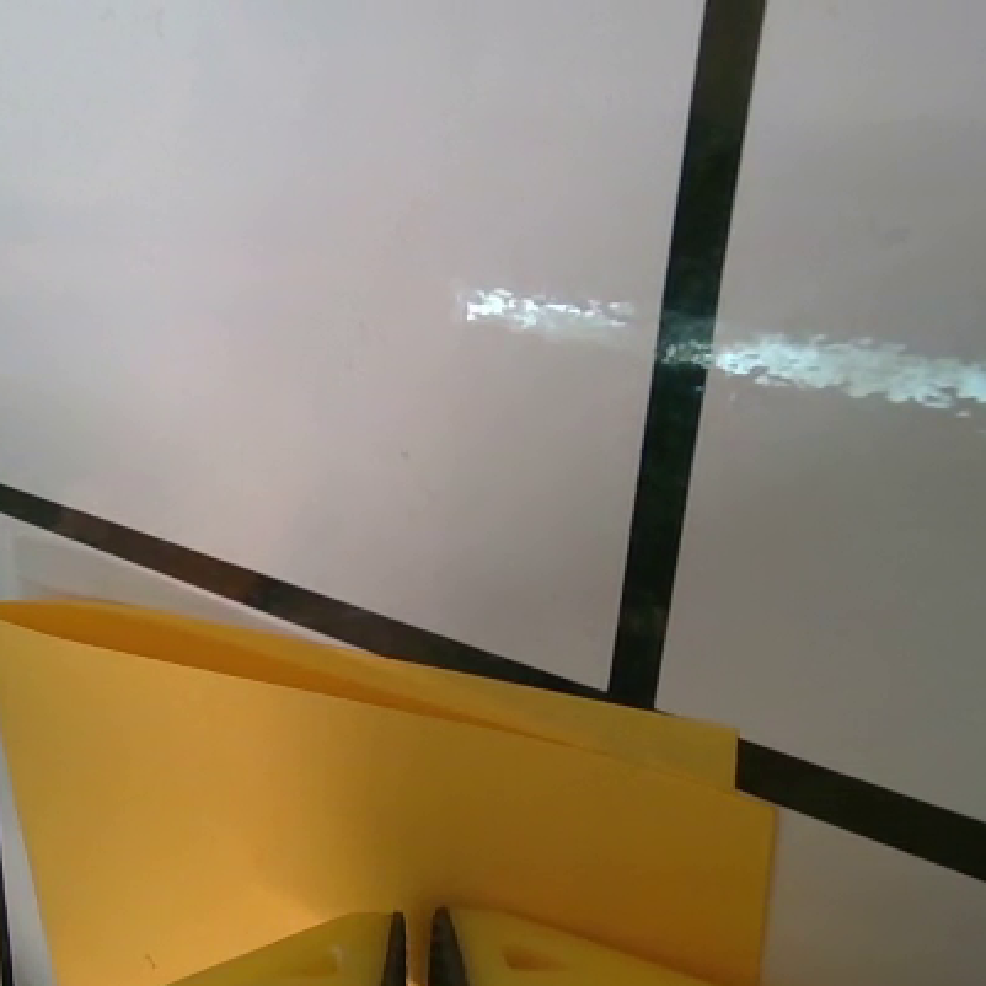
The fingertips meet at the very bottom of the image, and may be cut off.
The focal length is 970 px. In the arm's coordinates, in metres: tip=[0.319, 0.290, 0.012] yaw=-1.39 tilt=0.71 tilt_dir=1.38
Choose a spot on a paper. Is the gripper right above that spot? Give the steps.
Paper: at (357, 800)
Spot straight below the gripper: (432, 954)
Error right in the picture ≈ -0.008 m
Error up in the picture ≈ 0.015 m
Picture right, in the arm's axes = (cos(yaw), sin(yaw)) = (cos(-1.39), sin(-1.39)) = (0.180, -0.984)
Picture up, in the arm's axes = (-sin(yaw), cos(yaw)) = (0.984, 0.180)
Move = error right * picture right + error up * picture up = -0.008 * (0.180, -0.984) + 0.015 * (0.984, 0.180) = (0.013, 0.011) m
New position = tip + move = (0.319, 0.290) + (0.013, 0.011) = (0.332, 0.301) m
Distance to move = sqrt(0.013^2 + 0.011^2) = 0.017 m
Lined up (within 0.02 m)? 0.017 < 0.02, so yes
